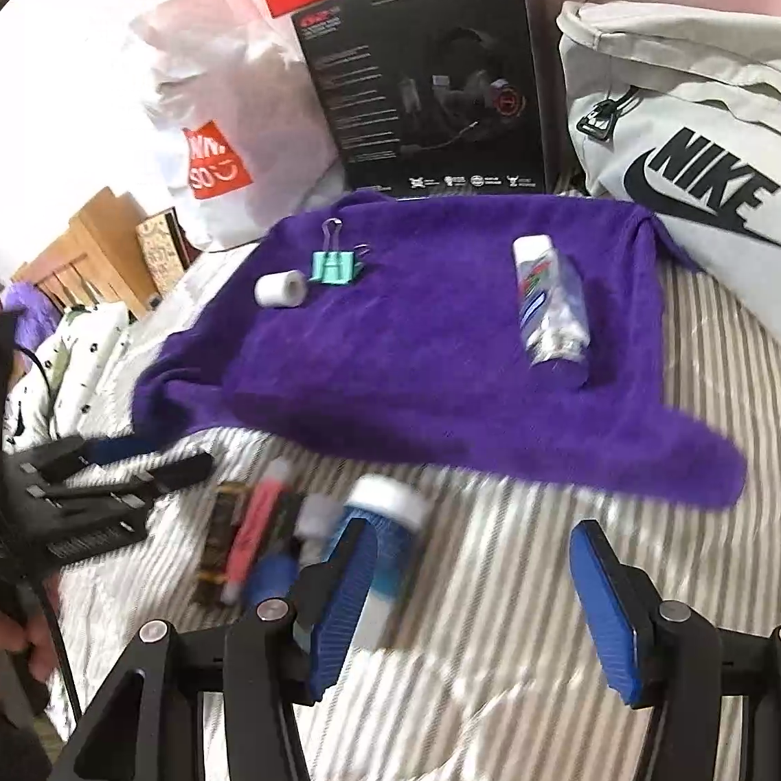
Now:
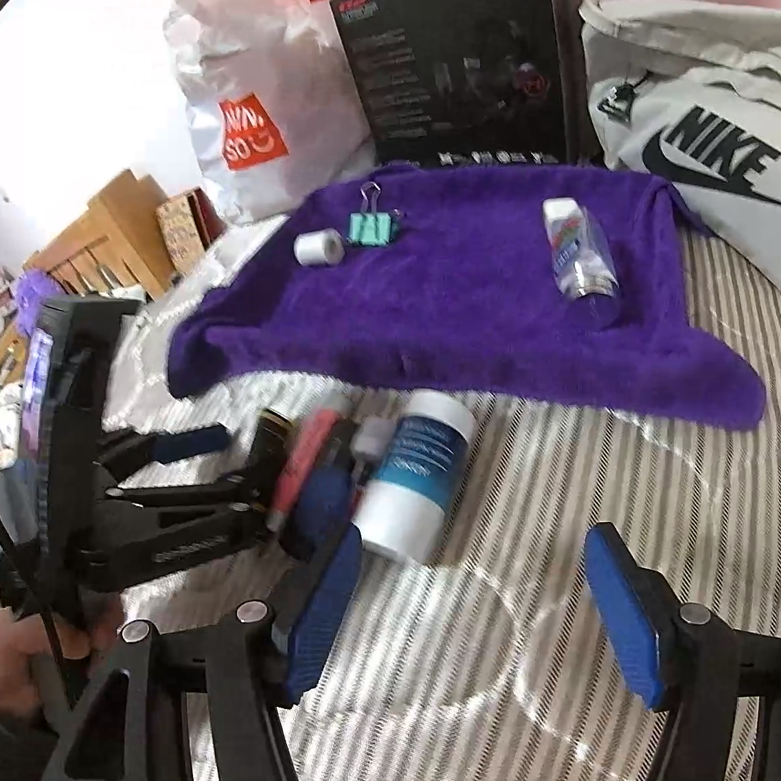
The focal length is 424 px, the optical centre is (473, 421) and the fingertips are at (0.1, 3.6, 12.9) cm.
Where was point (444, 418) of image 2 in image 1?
[393, 508]
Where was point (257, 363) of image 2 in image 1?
[215, 419]
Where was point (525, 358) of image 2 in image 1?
[486, 425]
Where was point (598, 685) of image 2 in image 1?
[544, 773]
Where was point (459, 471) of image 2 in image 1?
[410, 558]
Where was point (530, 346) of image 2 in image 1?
[492, 411]
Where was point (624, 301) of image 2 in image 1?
[595, 357]
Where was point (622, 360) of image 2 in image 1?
[585, 448]
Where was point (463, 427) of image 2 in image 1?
[413, 515]
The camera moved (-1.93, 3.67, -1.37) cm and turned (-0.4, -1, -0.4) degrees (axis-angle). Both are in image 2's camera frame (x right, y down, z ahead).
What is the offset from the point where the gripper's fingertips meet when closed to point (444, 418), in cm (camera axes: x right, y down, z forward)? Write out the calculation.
In image 1: (393, 508)
Lens distortion: small
Corrected for the turn = (393, 508) rotated by (0.4, 1, 0.4) degrees = (400, 504)
Disparity in y = 504 − 418 = 86 px
Pixels from centre = 504 − 421 = 83 px
Depth = (focal length × move down − pixels from centre × move ahead) / disparity = (424 × 3.67 − 83 × (-1.37)) / 86 = (1556.08 − (-113.71)) / 86 = 1669.79 / 86 = 19.4 cm
Right of the camera = (x − centre x) × depth / focal length = (444 − 473) × 19.4 / 424 = -1.3 cm
Down from the camera = (y − centre y) × depth / focal length = (418 − 421) × 19.4 / 424 = -0.1 cm
From the fingertips = (right, down, depth) − fingertips = (-1.3, -0.1, 19.4) − (0.1, 3.6, 12.9) = (-1.4, -3.7, 6.5) cm
Between the fingers? no
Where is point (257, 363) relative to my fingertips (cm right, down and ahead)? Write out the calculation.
In image 1: (215, 419)
Lens distortion: too large to triangulate
Estimated depth ≈ 27.0 cm
Right of the camera ≈ -15.3 cm
Down from the camera ≈ -4.1 cm
From the fingertips = (right, down, depth) − fingertips = (-15.3, -4.1, 27.0) − (0.1, 3.6, 12.9) = (-15.4, -7.7, 14.1) cm
Between the fingers? no
